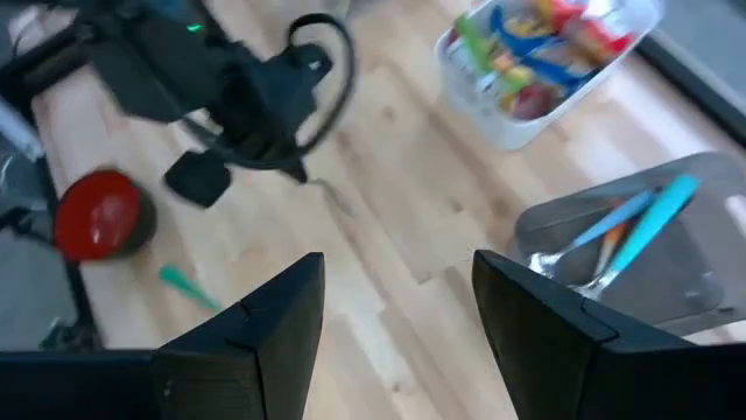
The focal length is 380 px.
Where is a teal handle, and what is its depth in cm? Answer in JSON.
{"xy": [680, 190], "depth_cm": 34.7}
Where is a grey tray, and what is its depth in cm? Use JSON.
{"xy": [680, 287], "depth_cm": 36.7}
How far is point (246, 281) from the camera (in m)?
0.447
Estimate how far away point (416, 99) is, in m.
0.480
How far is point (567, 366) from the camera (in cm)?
6.5
